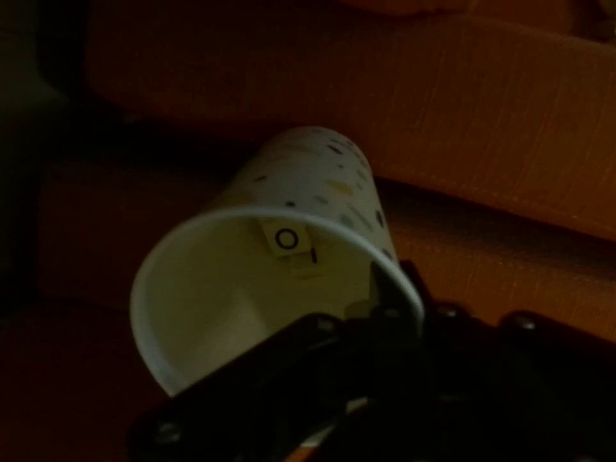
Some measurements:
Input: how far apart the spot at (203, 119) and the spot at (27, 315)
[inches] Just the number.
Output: 5.8
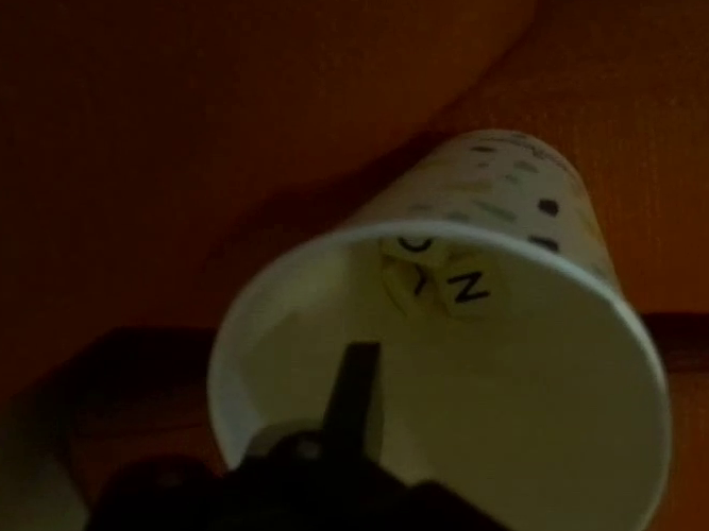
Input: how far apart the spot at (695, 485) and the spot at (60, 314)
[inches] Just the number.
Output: 8.8
